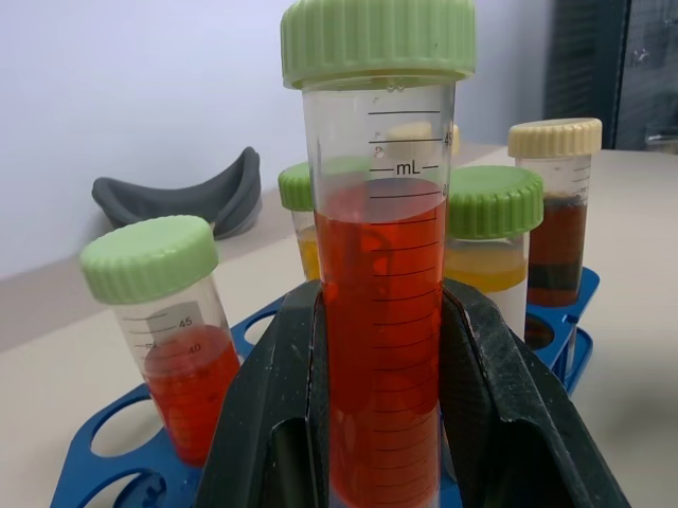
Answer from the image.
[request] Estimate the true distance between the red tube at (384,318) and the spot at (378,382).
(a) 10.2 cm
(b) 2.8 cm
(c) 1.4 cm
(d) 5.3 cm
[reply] (c) 1.4 cm
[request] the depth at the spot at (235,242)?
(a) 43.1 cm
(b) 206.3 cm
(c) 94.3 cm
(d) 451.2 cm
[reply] (a) 43.1 cm
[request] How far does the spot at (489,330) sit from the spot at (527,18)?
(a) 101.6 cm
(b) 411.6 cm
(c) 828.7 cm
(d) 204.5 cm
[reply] (a) 101.6 cm
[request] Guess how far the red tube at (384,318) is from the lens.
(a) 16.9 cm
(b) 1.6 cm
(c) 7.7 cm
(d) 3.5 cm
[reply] (c) 7.7 cm
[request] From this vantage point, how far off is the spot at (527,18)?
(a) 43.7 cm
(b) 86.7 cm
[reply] (b) 86.7 cm
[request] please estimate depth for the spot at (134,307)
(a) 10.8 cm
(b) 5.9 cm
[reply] (a) 10.8 cm
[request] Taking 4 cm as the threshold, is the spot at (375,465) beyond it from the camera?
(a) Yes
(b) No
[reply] (a) Yes
